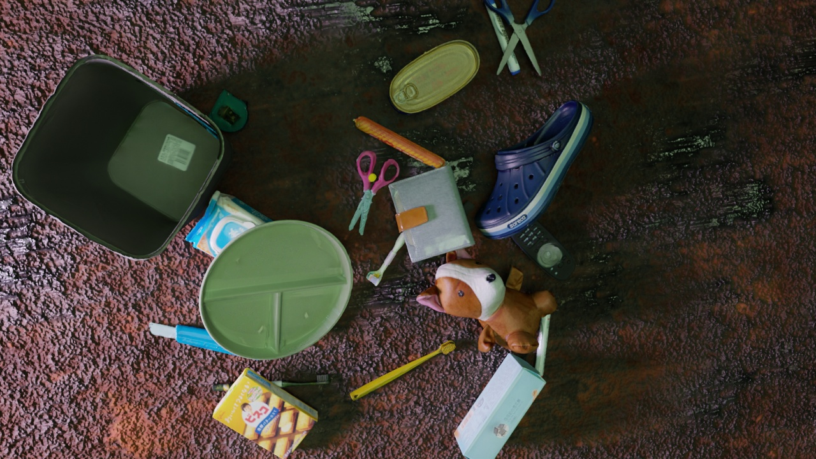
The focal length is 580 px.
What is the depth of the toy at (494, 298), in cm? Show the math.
Edges: (418, 294), (534, 351)
Actual size across the line of sight ≈ 20.0 cm
Size in pixels = √((534 − 418)² + (351 − 294)²) = 129 px
Distance = focal length × actual size ÷ size in pixels = 580 × 20.0 ÷ 129 = 89.9 cm
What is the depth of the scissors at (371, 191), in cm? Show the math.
Edges: (389, 158), (361, 235)
Actual size across the line of sight ≈ 12.9 cm
Size in pixels = √((389 − 361)² + (235 − 158)²) = 82 px
Distance = focal length × actual size ÷ size in pixels = 580 × 12.9 ÷ 82 = 91.2 cm
